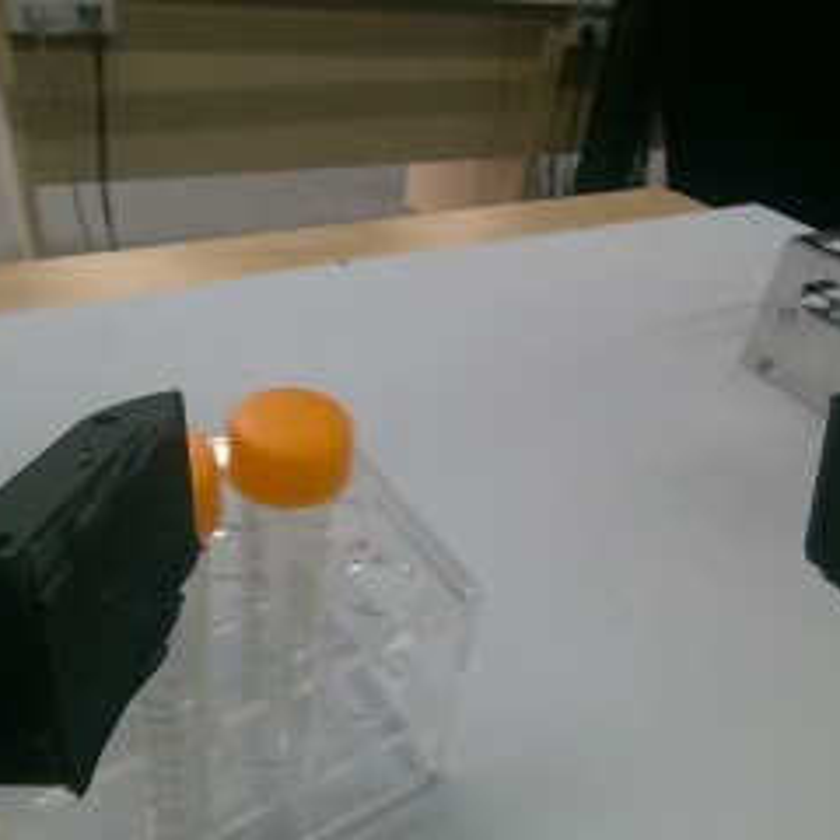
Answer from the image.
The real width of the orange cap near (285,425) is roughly 1.9 centimetres.
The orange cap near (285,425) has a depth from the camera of 12.6 centimetres.
